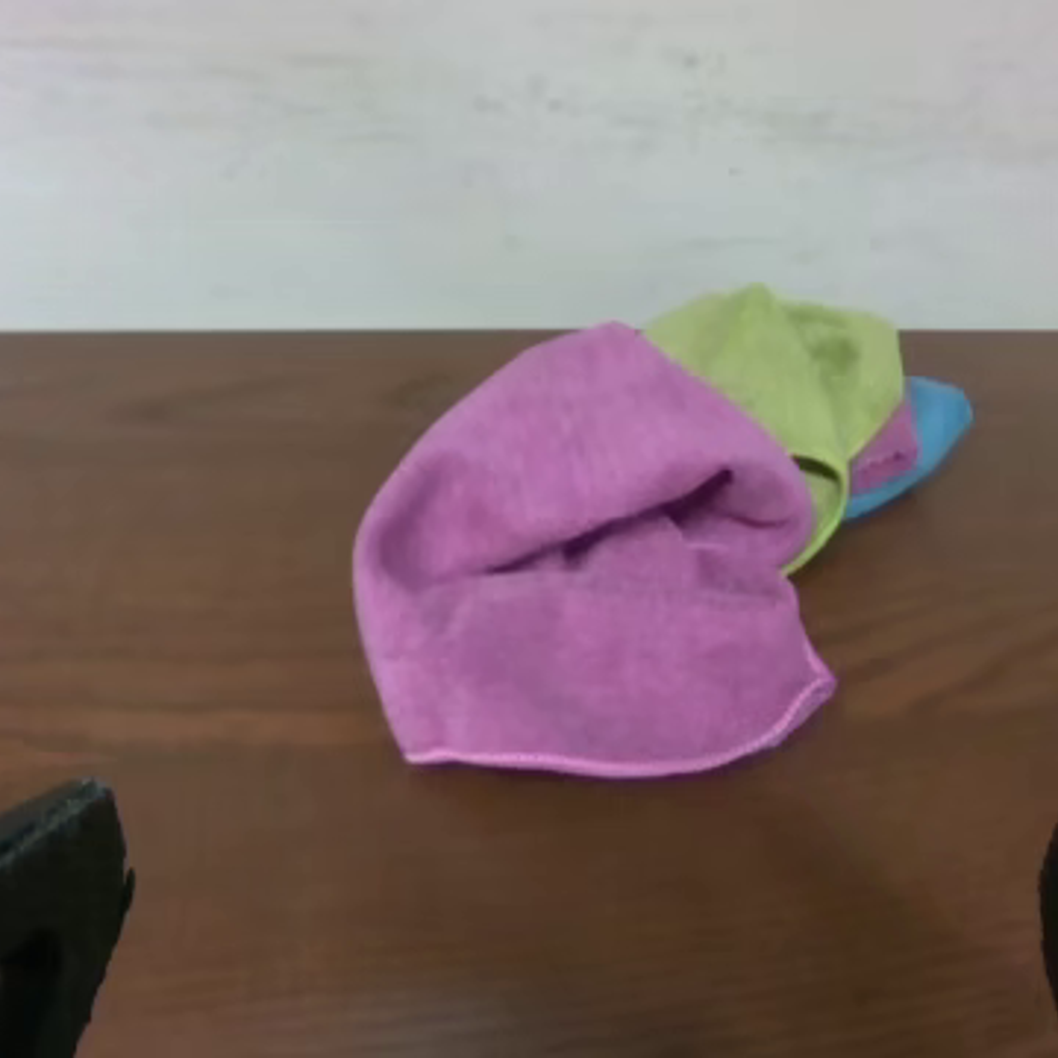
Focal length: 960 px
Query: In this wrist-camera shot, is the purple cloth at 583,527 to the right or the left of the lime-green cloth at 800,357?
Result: left
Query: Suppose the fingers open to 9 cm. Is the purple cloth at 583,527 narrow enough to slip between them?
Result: no
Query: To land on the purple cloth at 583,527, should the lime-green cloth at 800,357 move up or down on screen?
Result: down
